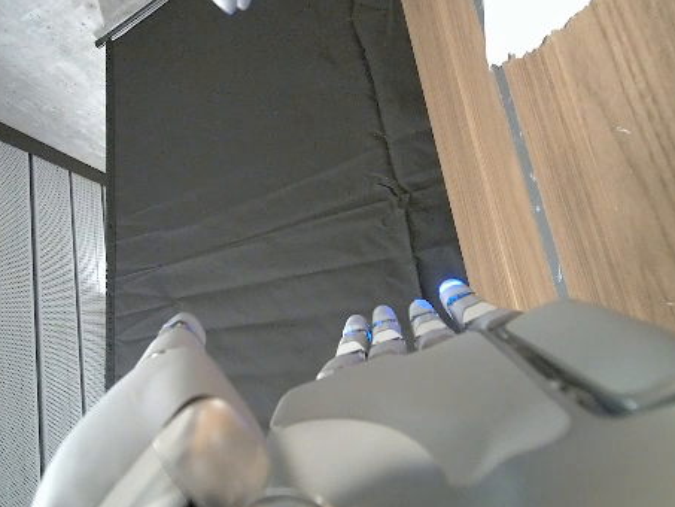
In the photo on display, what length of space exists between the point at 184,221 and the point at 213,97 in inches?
11.98

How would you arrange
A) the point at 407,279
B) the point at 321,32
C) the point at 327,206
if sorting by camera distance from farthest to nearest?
the point at 321,32 > the point at 327,206 > the point at 407,279

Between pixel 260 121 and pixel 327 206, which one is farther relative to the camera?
pixel 260 121

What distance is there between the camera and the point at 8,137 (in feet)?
4.089

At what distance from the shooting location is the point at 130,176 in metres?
0.860

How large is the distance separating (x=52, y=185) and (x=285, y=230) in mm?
1415

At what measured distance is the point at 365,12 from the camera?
2.468 feet

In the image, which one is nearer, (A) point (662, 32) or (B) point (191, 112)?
(A) point (662, 32)

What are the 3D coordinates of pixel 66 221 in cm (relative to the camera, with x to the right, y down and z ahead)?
(-129.6, -14.3, 142.3)

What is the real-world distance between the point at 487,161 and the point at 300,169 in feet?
1.461

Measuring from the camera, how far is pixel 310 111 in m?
0.752

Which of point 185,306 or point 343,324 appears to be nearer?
point 343,324

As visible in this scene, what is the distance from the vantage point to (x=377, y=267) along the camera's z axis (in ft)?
2.168

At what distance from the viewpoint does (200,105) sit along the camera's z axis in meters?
0.842

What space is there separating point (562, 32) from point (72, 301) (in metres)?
1.780

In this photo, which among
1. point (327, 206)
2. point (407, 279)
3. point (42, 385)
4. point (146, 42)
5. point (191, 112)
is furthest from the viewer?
point (42, 385)

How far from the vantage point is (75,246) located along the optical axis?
143.4 cm

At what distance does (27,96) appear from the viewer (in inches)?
45.28

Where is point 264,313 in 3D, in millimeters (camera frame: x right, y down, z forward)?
(-162, 122, 704)

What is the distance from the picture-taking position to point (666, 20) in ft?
0.519

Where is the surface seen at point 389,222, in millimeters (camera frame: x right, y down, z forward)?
(97, -53, 666)

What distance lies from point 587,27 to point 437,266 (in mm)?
451

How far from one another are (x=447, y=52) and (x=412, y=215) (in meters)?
0.273
